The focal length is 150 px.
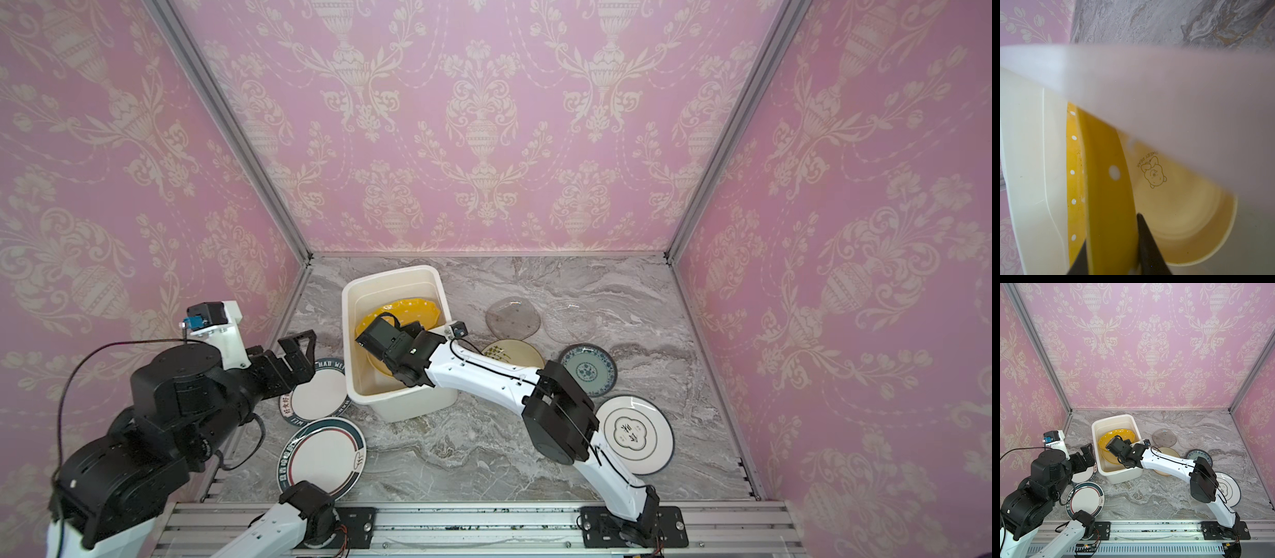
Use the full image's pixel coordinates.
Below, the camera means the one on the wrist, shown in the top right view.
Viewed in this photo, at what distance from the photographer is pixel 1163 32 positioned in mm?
209

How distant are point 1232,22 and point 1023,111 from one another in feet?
0.797

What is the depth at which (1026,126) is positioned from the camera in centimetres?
18.2

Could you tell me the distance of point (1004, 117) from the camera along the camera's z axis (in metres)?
0.161

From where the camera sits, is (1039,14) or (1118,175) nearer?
(1118,175)

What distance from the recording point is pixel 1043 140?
0.203m

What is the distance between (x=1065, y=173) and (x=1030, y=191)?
0.052 metres

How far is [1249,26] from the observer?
15.5 centimetres

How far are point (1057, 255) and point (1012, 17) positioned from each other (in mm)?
428

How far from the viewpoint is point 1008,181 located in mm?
188

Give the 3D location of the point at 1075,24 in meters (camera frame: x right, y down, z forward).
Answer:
(-0.145, -0.247, 0.341)

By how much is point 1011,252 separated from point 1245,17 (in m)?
0.648

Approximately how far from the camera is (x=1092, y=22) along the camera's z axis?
299mm

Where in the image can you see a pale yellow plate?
[1182, 214]

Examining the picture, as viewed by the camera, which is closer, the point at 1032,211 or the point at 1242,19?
the point at 1242,19

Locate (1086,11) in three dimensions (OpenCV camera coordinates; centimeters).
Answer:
(-10.8, -24.9, 30.8)

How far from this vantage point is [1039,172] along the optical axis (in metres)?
0.213
